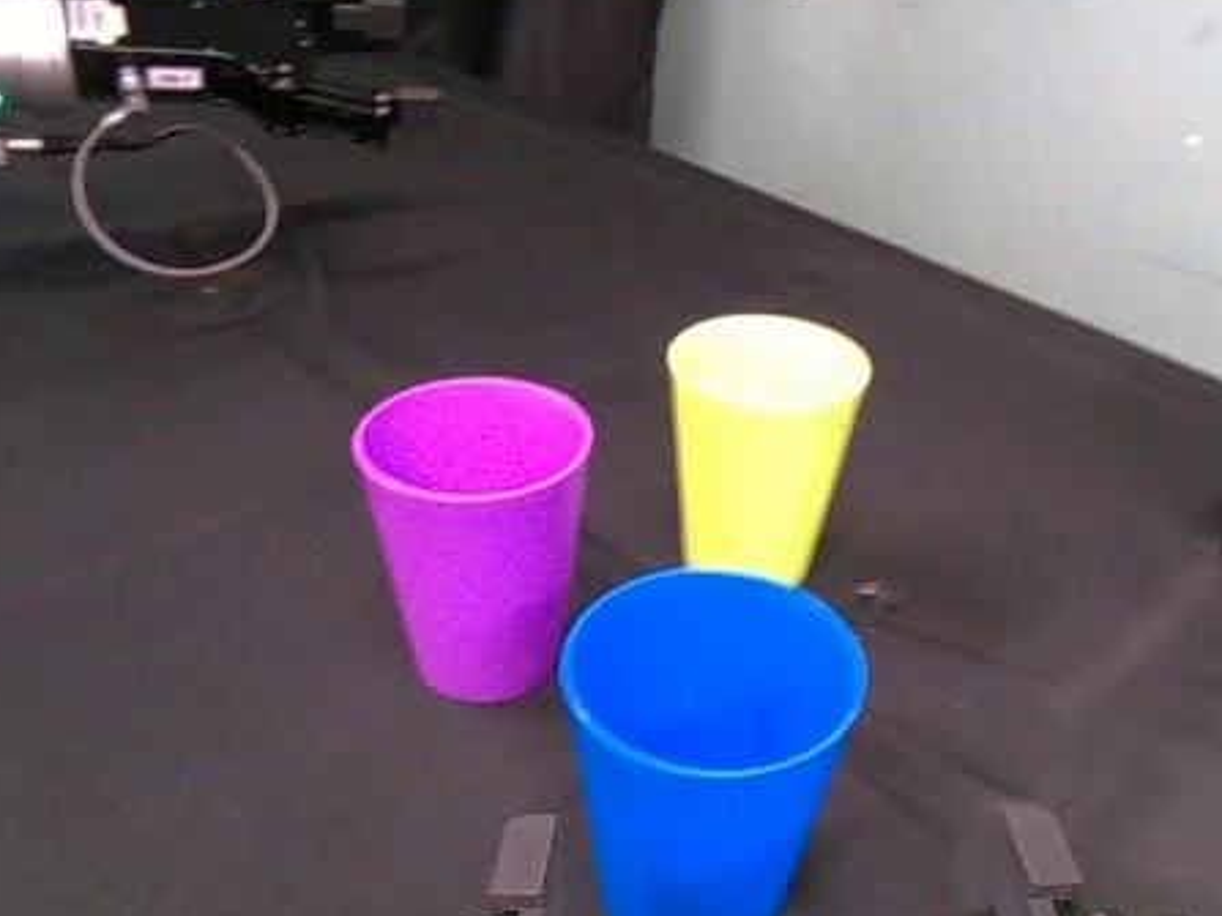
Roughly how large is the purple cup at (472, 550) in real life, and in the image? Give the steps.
Physical size ~ 9.5 cm
Edge pixels: (472, 378), (472, 701)
Apparent size = 701 - 378 = 323 px
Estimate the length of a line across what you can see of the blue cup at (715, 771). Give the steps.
Physical size ~ 5.4 cm
Edge pixels: (572, 715), (816, 812)
Apparent size = sqrt((816 - 572)**2 + (812 - 715)**2) = 263 px
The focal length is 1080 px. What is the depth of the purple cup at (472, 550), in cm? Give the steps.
Distance from the camera = focal length * physical size / apparent size = 1080 * 9.5 / 323 = 31.8 cm
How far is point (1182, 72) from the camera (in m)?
0.75
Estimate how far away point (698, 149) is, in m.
1.13
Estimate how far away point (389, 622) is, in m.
0.35
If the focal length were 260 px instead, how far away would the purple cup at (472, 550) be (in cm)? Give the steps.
Distance from the camera = focal length * physical size / apparent size = 260 * 9.5 / 323 = 7.6 cm
